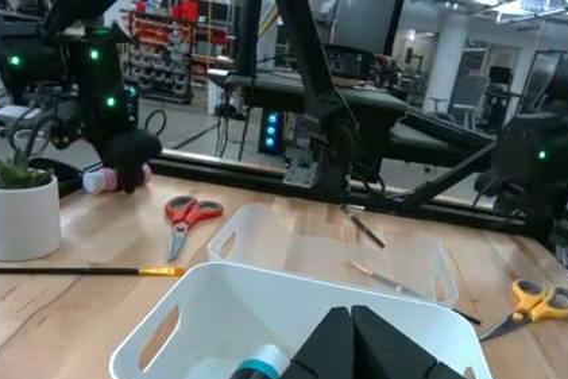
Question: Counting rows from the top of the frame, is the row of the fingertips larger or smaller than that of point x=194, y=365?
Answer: smaller

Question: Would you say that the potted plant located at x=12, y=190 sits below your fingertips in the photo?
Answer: no

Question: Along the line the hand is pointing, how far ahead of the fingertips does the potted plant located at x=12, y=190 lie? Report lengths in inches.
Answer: 11.6 inches

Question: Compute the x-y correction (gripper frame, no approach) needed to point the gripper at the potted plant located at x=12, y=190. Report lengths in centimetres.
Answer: 28.6 centimetres left and 3.1 centimetres down

